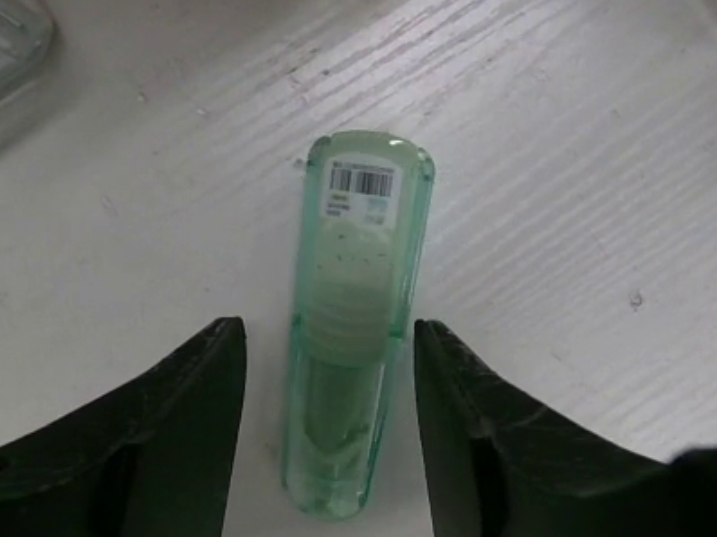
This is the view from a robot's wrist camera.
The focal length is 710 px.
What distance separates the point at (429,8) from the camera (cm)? 15.7 centimeters
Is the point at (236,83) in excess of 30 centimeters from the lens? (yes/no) no
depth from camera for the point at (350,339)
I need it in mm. 148 millimeters
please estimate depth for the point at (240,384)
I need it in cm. 14.8 centimeters
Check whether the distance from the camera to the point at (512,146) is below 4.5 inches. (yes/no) no
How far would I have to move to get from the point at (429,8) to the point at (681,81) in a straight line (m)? 0.059 meters
